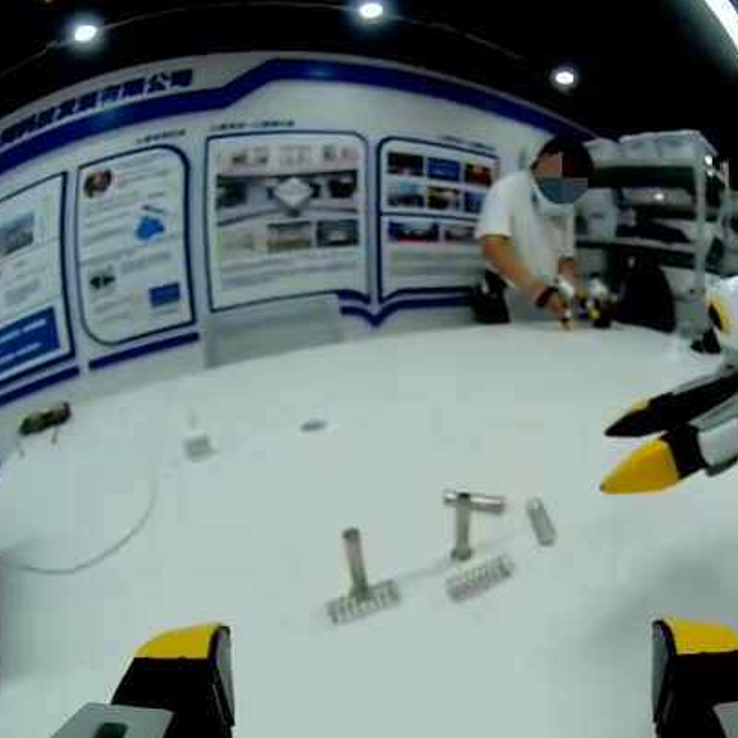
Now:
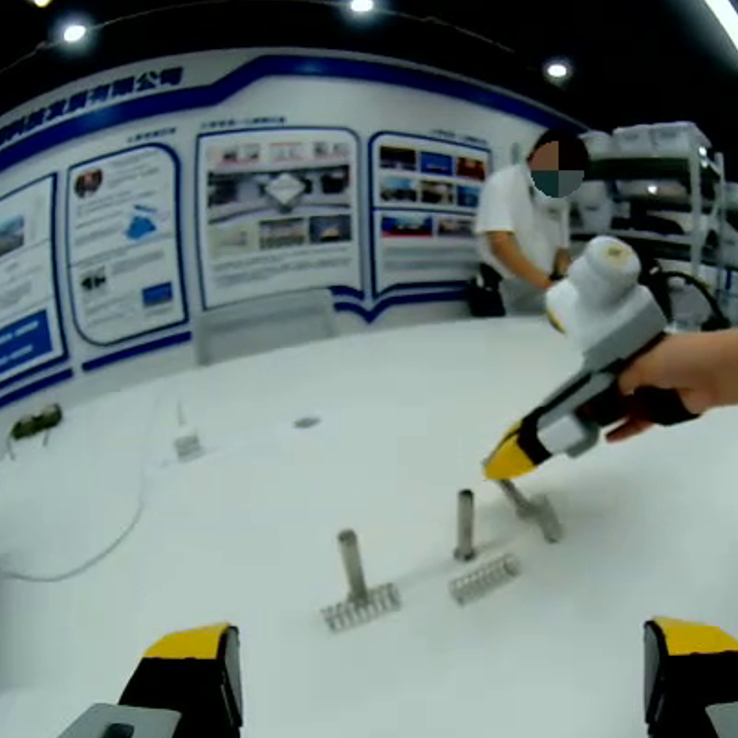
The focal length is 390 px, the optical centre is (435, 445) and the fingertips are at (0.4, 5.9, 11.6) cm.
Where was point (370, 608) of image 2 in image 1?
[371, 602]
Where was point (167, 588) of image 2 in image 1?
[176, 583]
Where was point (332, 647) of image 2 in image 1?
[334, 640]
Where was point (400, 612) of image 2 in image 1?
[399, 607]
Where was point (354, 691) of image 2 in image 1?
[354, 680]
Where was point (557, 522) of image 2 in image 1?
[550, 525]
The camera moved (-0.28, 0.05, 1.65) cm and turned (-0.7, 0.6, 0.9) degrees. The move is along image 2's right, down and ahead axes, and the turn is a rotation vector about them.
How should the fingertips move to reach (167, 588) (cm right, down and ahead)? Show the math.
Same point in image 1: (176, 583)
Lens distortion: too large to triangulate
Depth ~ 24.2 cm
Right of the camera ~ -21.5 cm
Down from the camera ~ 11.5 cm
From the fingertips = (right, down, depth) - fingertips = (-21.5, 11.5, 24.2) - (0.4, 5.9, 11.6) = (-21.9, 5.6, 12.6) cm
Between the fingers? no
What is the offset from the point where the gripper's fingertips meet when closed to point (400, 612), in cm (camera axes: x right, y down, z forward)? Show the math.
Same point in image 1: (399, 607)
Lens distortion: small
With the camera's turn undone = (399, 607) rotated by (0.7, -0.6, -0.9) degrees = (398, 602)
Parallax in y = 602 - 612 = -10 px
Pixels from centre = 602 - 445 = 157 px
Depth = (focal length * move down - pixels from centre * move ahead) / parallax = (390 * 0.05 - 157 * 1.65) / (-10) = (19.5 - 259.05) / (-10) = -239.55 / (-10) = 24.0 cm
Right of the camera ~ -2.3 cm
Down from the camera ~ 11.0 cm
From the fingertips = (right, down, depth) - fingertips = (-2.3, 11.0, 24.0) - (0.4, 5.9, 11.6) = (-2.7, 5.1, 12.4) cm
Between the fingers? no
